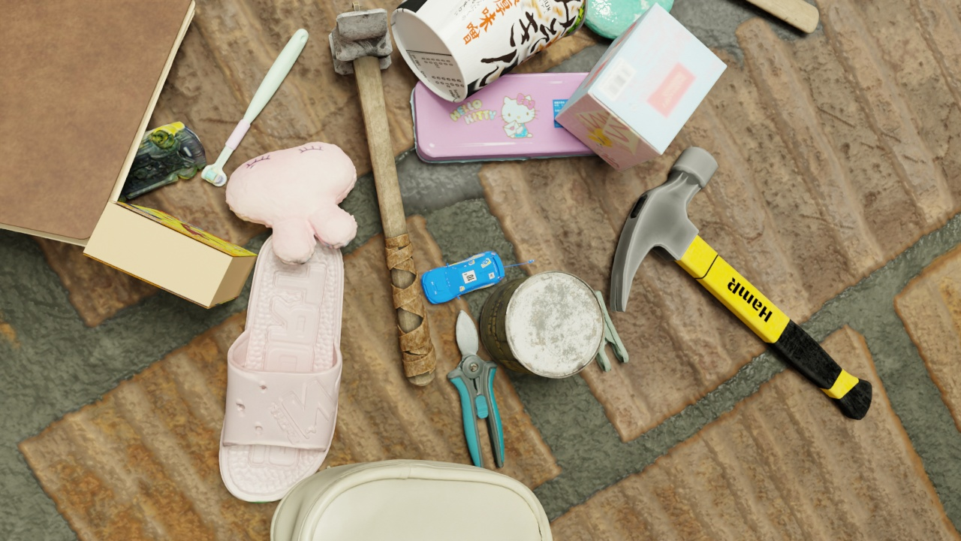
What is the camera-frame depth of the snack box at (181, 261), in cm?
53.2
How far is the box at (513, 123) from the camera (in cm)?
62.4
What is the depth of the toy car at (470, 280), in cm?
60.5
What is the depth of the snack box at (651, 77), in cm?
57.3
